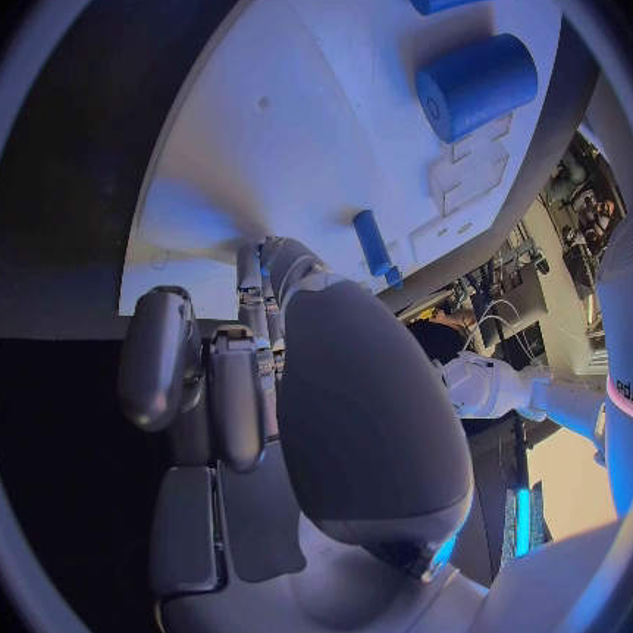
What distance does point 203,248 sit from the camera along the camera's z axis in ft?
0.406

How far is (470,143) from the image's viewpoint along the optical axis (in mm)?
90

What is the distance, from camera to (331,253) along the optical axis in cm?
19.4

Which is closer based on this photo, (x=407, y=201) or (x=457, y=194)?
(x=457, y=194)

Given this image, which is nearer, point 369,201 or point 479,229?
point 369,201

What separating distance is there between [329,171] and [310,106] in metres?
0.039

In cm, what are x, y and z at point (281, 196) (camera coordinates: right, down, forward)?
(-2.2, -6.1, 11.4)

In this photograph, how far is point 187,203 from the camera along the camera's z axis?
0.293ft

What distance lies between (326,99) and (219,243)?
10.0 centimetres

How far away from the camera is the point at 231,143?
74 millimetres

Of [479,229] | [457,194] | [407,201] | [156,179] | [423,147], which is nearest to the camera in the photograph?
[156,179]

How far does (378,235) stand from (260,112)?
0.311 feet

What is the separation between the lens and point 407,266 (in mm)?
291

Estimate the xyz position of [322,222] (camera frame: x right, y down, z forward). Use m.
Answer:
(0.005, -0.060, 0.149)

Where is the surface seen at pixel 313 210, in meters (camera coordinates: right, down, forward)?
(-0.002, -0.061, 0.135)

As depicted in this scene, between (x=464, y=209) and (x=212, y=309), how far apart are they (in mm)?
304

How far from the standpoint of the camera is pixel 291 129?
7.9 cm

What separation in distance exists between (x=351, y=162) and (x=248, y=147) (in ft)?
0.203

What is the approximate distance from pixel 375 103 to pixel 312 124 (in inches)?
1.35

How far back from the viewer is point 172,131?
55mm

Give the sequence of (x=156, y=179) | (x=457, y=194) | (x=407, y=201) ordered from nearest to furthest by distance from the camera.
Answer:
(x=156, y=179), (x=457, y=194), (x=407, y=201)

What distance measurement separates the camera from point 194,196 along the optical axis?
0.088 m
